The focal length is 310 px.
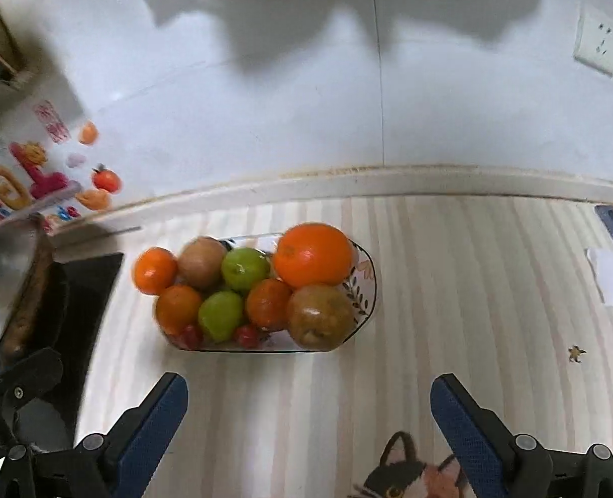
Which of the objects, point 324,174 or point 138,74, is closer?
point 138,74

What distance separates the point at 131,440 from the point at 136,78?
39.7cm

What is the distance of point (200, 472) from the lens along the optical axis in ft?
0.821

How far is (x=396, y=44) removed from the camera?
27.7 centimetres

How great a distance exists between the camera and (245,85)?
32.8 centimetres

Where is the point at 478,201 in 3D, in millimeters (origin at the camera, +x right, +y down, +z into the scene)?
(257, -78, 413)

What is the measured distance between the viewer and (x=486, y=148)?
0.372 metres

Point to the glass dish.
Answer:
(363, 295)

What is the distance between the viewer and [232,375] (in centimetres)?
31.7

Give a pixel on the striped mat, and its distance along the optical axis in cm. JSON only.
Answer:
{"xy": [461, 300], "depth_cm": 32.5}

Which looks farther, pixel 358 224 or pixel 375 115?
pixel 358 224

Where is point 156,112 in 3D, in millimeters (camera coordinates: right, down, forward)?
(-196, -187, 350)

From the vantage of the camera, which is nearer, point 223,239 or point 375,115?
point 375,115

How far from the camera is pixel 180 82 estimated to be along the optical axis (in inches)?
12.52

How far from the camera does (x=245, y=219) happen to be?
0.464 m

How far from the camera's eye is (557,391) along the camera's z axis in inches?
9.10

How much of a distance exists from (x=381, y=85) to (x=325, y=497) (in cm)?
44.4

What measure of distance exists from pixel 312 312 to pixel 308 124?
24.1cm

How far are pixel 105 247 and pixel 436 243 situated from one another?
0.566 m
